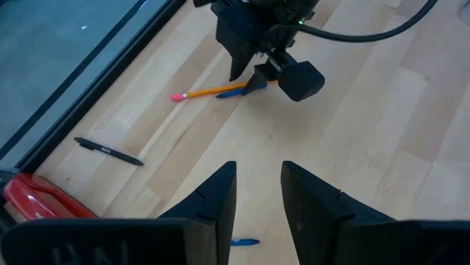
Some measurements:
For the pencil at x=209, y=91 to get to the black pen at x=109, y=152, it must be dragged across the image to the left.
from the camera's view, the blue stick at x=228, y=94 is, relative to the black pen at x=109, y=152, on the right.
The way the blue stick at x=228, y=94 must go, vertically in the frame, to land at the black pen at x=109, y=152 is down.
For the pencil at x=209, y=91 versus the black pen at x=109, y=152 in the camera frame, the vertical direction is up.
